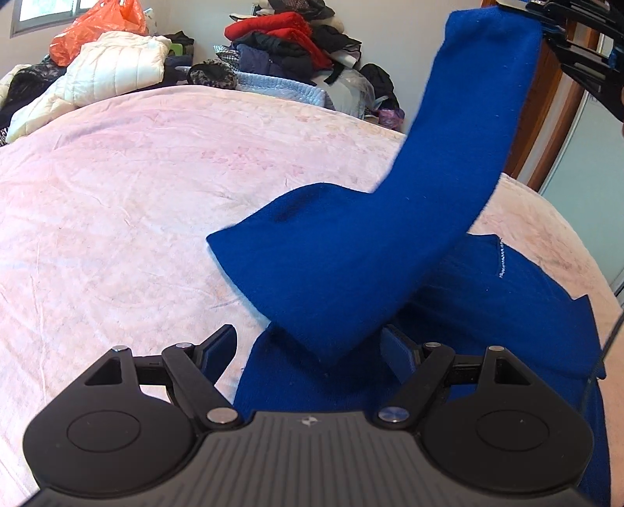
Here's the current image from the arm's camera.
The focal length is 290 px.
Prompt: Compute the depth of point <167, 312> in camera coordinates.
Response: 7.0 in.

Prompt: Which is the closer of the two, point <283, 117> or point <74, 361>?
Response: Point <74, 361>.

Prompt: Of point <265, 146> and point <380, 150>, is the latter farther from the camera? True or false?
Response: True.

